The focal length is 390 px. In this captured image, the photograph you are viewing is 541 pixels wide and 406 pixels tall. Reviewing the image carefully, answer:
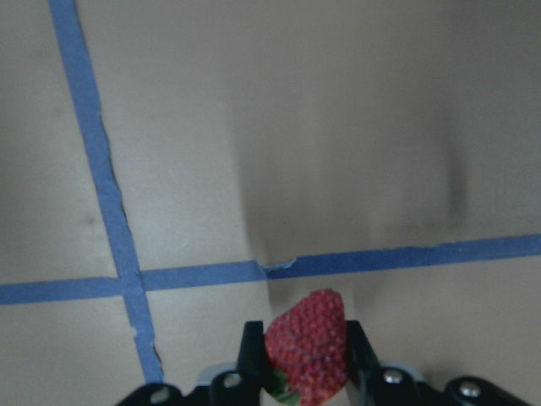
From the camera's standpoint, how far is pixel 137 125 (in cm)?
14.4

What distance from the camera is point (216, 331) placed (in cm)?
17.4

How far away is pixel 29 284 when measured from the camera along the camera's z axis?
0.544 feet

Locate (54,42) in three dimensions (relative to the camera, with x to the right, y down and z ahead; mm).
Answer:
(-75, -56, 135)

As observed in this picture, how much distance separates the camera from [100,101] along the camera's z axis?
0.14 metres

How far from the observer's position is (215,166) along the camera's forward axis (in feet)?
0.49

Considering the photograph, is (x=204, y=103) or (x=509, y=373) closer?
(x=204, y=103)

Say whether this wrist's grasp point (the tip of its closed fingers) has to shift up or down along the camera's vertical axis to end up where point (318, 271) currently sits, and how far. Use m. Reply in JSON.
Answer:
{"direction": "up", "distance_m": 0.030}

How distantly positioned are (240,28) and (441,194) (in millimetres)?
97

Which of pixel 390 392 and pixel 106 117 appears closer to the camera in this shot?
pixel 390 392

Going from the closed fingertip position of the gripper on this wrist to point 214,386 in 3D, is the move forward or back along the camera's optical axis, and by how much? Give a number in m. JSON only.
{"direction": "back", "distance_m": 0.050}

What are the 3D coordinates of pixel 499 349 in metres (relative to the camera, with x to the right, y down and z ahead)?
(0.103, 0.066, 0.178)

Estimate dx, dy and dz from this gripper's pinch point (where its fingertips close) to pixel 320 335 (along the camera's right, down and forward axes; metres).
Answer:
(0.005, -0.013, -0.026)

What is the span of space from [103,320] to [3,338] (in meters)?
0.05

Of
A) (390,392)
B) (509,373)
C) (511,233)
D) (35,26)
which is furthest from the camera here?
(509,373)

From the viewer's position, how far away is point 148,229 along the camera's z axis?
0.518 feet

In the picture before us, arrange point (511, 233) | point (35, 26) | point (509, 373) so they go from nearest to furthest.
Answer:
1. point (35, 26)
2. point (511, 233)
3. point (509, 373)

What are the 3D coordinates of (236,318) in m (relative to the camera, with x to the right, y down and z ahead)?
(-0.015, 0.050, 0.172)

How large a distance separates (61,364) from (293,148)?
145mm

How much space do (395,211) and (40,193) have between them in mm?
139

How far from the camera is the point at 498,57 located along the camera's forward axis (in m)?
0.14

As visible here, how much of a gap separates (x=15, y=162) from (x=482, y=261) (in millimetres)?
190

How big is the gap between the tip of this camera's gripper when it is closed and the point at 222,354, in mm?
40

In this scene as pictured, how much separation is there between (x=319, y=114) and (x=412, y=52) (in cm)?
3.8

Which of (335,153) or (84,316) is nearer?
(335,153)

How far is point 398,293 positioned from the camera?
168mm

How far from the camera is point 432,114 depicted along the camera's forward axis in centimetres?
14.3
